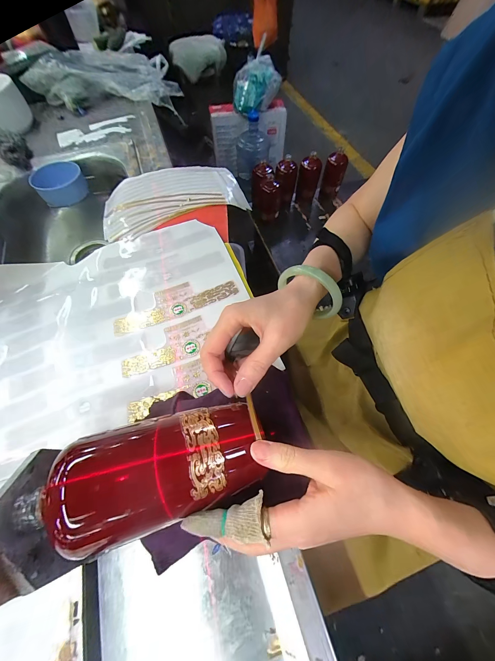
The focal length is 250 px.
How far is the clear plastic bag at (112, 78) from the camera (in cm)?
70.7
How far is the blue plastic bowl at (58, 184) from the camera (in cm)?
59.9
